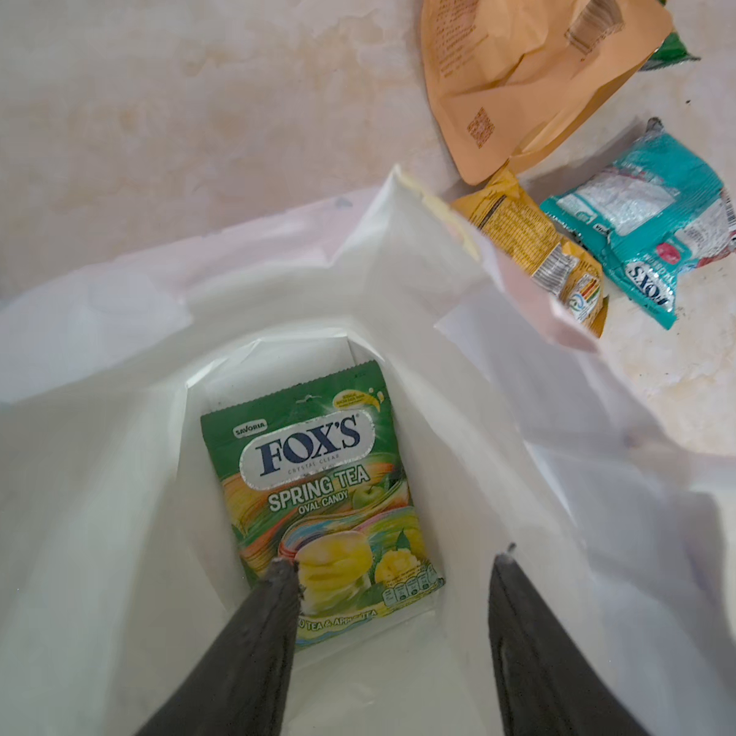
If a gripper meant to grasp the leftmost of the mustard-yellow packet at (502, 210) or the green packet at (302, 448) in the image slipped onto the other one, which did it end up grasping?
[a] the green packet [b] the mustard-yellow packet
[b] the mustard-yellow packet
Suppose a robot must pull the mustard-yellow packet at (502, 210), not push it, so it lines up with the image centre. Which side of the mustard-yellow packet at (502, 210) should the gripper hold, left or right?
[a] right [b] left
[b] left
